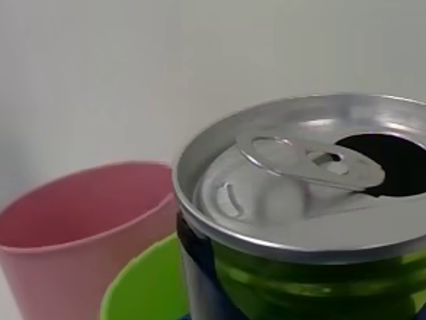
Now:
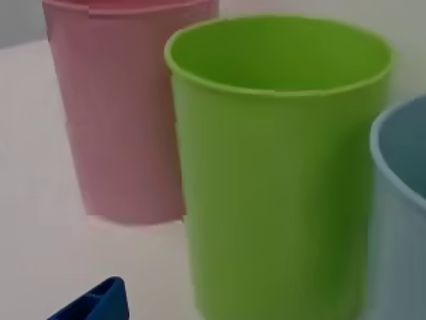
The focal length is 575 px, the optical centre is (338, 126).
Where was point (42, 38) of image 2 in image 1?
hidden
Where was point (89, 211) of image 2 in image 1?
out of view
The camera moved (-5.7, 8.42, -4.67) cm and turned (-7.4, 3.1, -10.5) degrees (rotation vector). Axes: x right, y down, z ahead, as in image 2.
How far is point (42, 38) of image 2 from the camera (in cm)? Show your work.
Match in image 1: hidden, so can't triangulate
Estimated depth: about 104.7 cm
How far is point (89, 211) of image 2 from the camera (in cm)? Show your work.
Match in image 1: out of view, so can't triangulate
Estimated depth: about 59.2 cm
